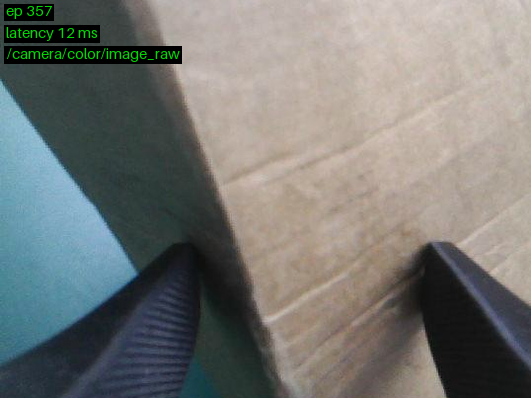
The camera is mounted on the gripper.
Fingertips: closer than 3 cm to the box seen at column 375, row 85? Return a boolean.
False
